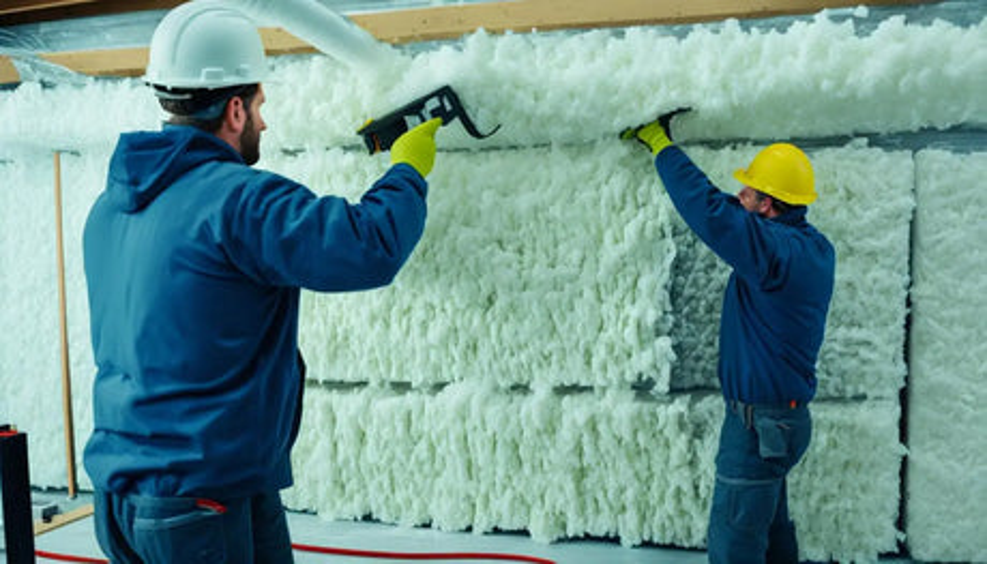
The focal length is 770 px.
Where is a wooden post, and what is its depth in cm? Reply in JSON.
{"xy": [65, 335], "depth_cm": 303.9}
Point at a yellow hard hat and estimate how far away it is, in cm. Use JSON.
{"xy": [782, 174], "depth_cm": 220.0}
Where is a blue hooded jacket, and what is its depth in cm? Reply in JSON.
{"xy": [217, 307], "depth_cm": 160.9}
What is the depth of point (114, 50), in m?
2.90
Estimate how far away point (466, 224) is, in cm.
262.3
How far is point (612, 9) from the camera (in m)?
2.47
